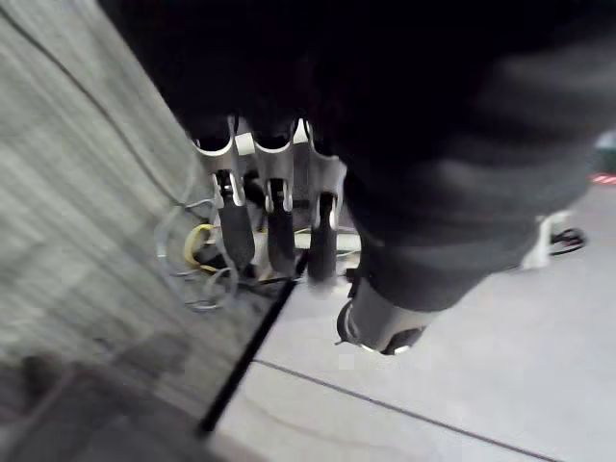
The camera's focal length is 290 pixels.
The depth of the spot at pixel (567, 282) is 62 cm.
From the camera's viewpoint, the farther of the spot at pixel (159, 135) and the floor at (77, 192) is the spot at pixel (159, 135).
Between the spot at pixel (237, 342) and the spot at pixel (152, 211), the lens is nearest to the spot at pixel (152, 211).
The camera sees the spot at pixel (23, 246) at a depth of 47 cm.
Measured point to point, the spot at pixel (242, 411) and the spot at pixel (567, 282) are 77 cm apart.
